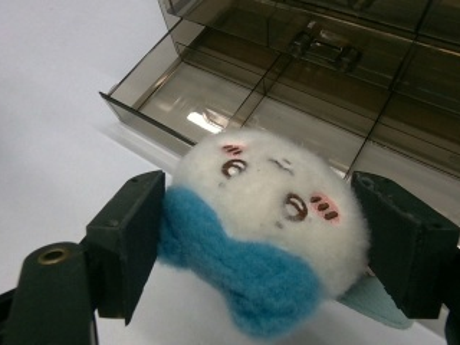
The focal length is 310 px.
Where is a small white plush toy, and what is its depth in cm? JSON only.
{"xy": [272, 216], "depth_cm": 7.0}
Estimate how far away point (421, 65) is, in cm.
13.6
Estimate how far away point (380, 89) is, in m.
0.199
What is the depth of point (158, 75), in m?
0.221
